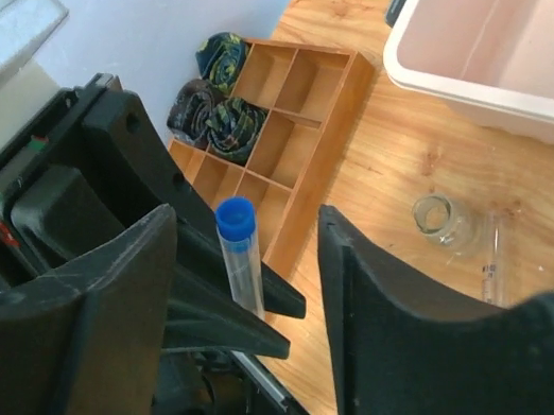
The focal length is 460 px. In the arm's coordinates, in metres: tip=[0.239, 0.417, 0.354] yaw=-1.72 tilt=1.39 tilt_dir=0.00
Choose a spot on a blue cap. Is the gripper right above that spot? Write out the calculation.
Blue cap: at (237, 221)
Where the gripper would land: (247, 217)
Error right in the image: about 0.000 m
Error up in the image: about -0.002 m
Image right, in the arm's axes = (cos(yaw), sin(yaw)) = (cos(-1.72), sin(-1.72)) = (-0.149, -0.989)
Image up, in the arm's axes = (-sin(yaw), cos(yaw)) = (0.989, -0.149)
Move = error right * image right + error up * image up = 0.000 * (-0.149, -0.989) + (-0.002) * (0.989, -0.149) = (-0.002, 0.000) m
New position = tip + move = (0.239, 0.417) + (-0.002, 0.000) = (0.237, 0.417) m
Distance to move = sqrt((-0.002)^2 + 0.000^2) = 0.002 m
Lined up (within 0.02 m)? 0.002 < 0.02, so yes
